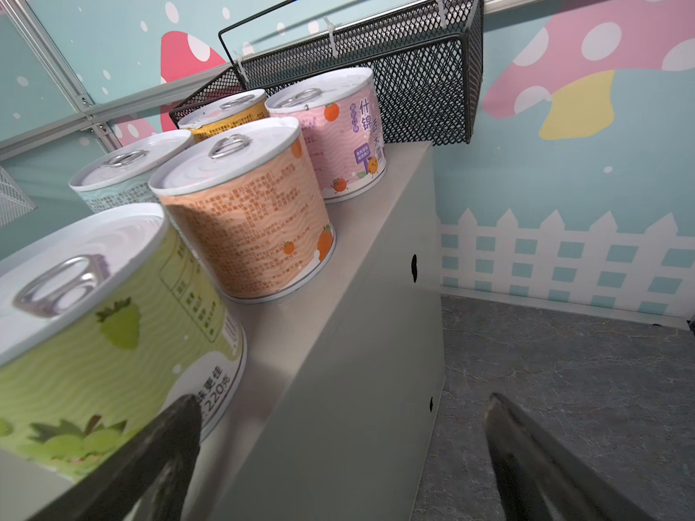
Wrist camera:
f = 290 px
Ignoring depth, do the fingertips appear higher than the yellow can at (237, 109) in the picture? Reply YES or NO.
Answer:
NO.
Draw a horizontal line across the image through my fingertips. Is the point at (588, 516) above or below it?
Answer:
Below.
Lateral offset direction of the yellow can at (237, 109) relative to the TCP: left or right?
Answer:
Left.
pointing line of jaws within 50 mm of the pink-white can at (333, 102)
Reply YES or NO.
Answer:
NO.
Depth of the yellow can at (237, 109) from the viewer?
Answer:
~217 mm.
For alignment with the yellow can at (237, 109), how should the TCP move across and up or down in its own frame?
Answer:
75 mm left, 77 mm up.
